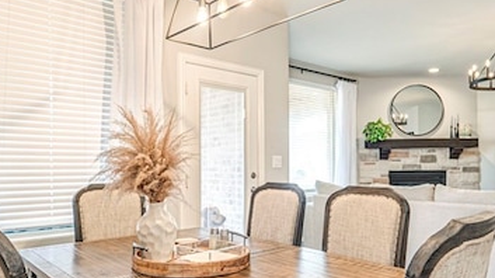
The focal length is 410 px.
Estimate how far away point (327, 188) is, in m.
4.324
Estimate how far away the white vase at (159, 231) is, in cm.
161.4
